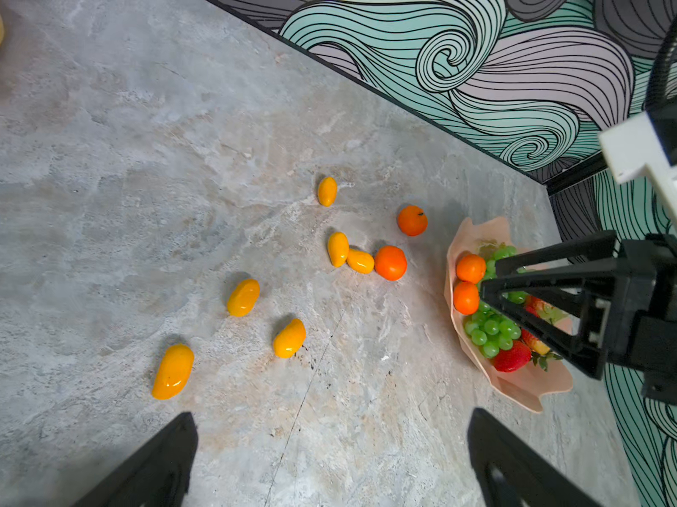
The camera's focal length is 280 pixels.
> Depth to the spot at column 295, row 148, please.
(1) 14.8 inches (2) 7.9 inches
1
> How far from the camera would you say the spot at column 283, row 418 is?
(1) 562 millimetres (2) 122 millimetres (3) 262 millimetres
3
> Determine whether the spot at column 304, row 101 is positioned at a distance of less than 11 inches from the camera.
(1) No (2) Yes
1
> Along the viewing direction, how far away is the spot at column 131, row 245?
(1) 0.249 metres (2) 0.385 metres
1
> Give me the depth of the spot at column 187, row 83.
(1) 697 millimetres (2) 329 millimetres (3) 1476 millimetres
2
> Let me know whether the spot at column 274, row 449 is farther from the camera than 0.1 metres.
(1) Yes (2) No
1
